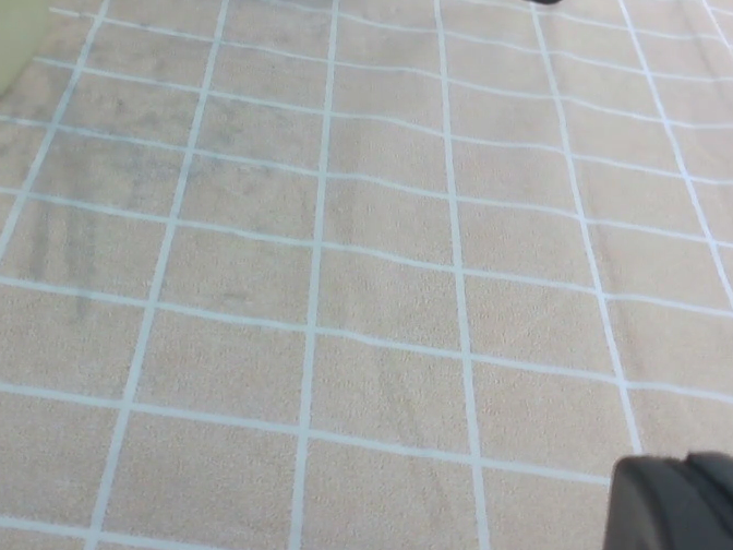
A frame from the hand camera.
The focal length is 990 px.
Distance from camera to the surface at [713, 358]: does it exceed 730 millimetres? nope
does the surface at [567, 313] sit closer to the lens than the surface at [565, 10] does yep
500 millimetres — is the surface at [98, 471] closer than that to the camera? yep
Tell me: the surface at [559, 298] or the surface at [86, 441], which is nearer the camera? the surface at [86, 441]
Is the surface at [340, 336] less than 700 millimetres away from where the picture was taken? yep
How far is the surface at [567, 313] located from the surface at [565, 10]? 222 millimetres
